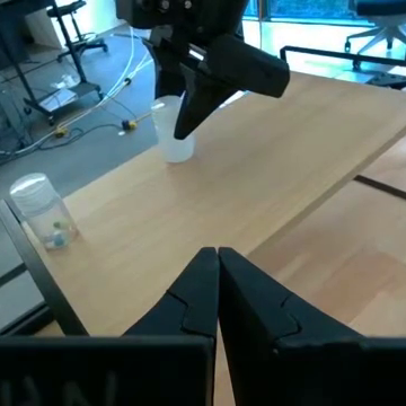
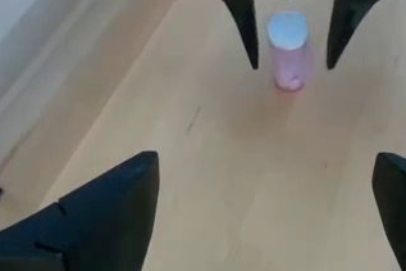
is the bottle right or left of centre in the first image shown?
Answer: left
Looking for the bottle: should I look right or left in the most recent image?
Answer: right
